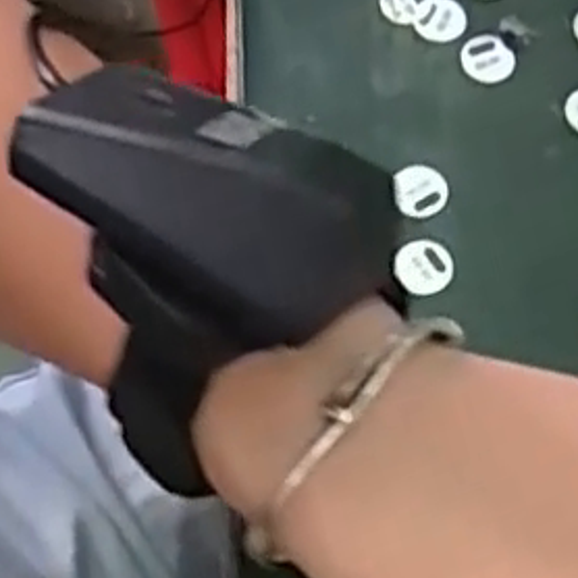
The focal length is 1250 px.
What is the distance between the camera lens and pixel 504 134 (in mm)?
387

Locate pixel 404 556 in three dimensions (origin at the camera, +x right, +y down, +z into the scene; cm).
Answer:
(2.2, 5.2, 24.2)

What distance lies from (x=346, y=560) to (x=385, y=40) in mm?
206

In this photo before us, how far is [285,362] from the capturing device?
0.247 metres

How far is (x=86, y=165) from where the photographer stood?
9.13 inches

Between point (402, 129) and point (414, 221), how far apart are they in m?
0.031

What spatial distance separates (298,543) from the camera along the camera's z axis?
25.0 cm

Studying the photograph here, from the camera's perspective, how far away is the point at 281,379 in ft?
0.813

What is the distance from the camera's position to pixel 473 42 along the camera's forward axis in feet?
1.317

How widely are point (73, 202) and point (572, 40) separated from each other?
22.4cm

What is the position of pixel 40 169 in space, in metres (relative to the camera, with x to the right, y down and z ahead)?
(-0.046, -0.022, 0.237)

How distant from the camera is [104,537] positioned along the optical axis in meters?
0.484

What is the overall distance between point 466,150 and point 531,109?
2.8cm

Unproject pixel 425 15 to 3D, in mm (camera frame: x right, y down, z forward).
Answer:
(44, -89, 407)

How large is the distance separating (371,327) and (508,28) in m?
0.184

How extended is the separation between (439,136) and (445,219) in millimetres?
27

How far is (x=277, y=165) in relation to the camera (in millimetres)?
216

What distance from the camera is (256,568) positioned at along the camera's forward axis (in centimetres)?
31.6
